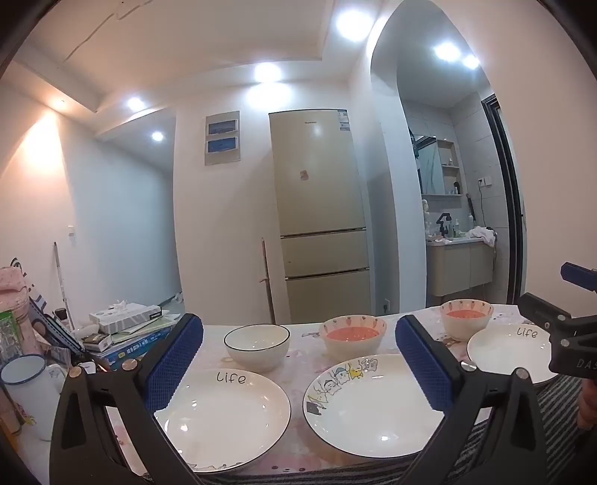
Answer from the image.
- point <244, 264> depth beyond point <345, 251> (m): 0.4
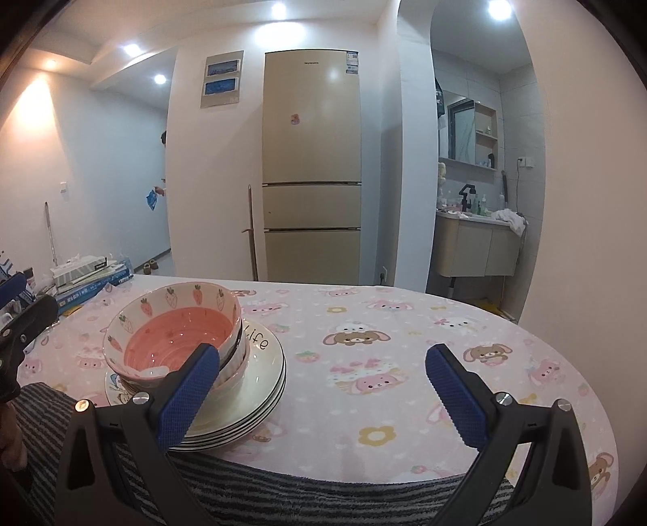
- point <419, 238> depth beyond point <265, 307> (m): 1.0
